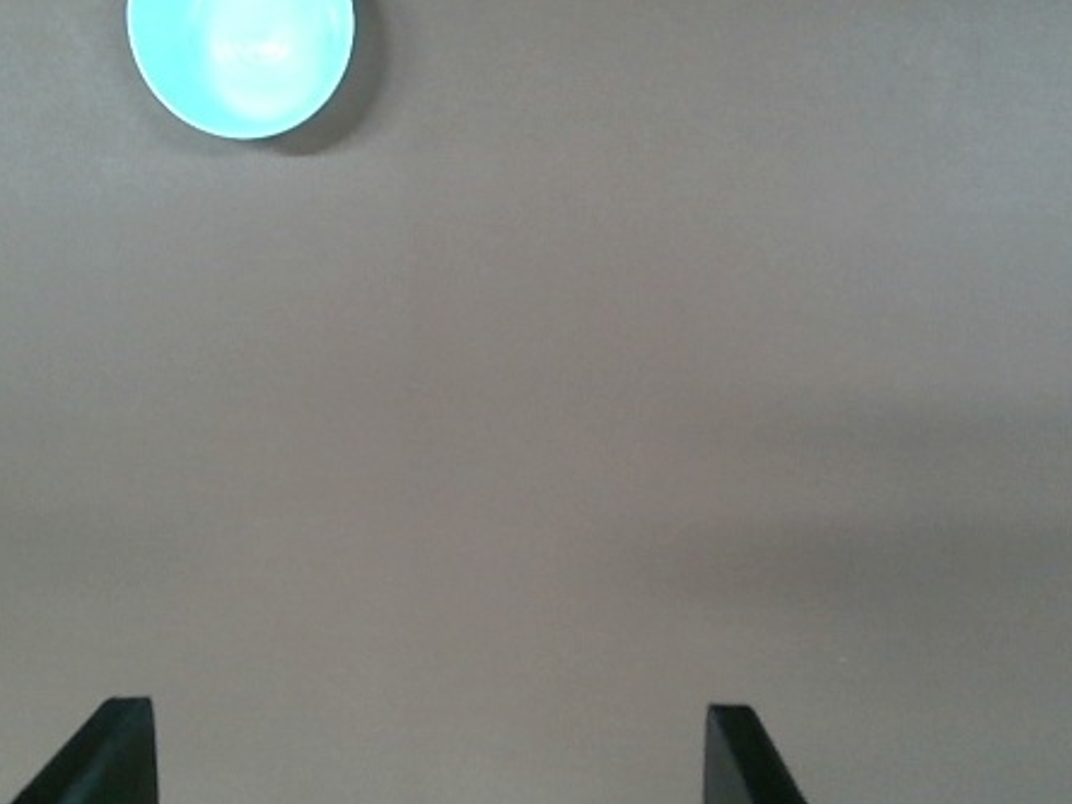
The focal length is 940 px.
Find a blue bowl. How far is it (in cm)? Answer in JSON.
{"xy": [242, 15], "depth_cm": 52.3}
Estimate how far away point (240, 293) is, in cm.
55.5
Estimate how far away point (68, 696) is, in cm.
59.8
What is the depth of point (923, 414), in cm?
55.4
